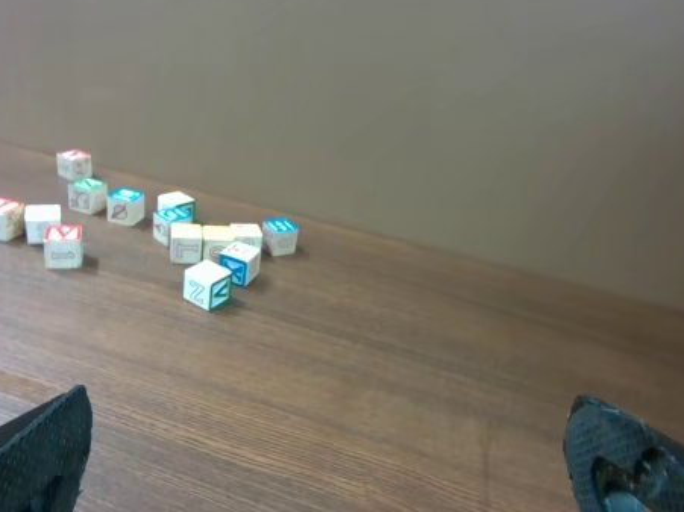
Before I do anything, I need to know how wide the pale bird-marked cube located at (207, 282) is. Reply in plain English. A grasp on the pale bird-marked cube located at (207, 282) requires a jaw opening of about 4 cm.
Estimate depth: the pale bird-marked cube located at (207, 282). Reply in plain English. In this image, the depth of the pale bird-marked cube located at (207, 282) is roughly 42 cm.
